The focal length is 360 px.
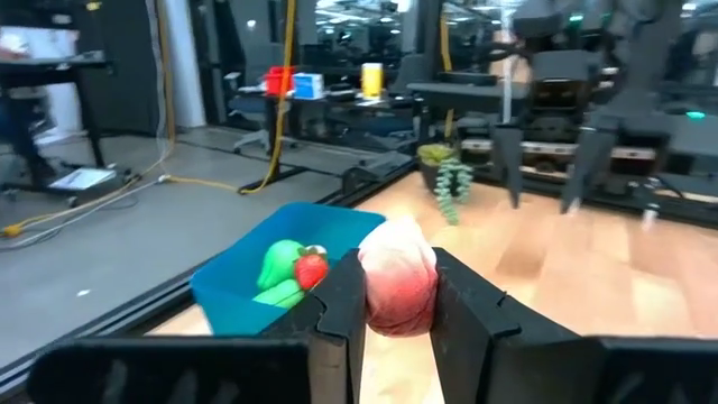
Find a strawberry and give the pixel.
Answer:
[311,267]

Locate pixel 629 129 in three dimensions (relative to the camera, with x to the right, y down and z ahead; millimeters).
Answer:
(237, -67, 318)

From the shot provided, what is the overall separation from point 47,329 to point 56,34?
2.303m

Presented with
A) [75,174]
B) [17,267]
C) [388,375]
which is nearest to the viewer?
[388,375]

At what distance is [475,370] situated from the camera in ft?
0.227

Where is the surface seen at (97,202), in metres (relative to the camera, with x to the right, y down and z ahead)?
(-1.955, -0.022, 2.650)

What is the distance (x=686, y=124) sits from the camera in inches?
34.04

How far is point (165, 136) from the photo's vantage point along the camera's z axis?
13.529ft

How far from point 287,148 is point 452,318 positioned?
4112mm

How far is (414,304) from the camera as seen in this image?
3.60 inches

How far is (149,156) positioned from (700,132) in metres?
4.097

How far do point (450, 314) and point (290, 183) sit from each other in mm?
3039

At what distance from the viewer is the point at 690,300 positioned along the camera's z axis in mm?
383

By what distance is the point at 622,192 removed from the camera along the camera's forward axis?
1.992 feet

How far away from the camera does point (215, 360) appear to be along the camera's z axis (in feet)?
0.115

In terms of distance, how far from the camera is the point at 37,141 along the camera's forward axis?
126.23 inches

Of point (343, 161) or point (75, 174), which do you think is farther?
point (343, 161)

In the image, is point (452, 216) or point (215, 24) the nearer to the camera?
point (452, 216)
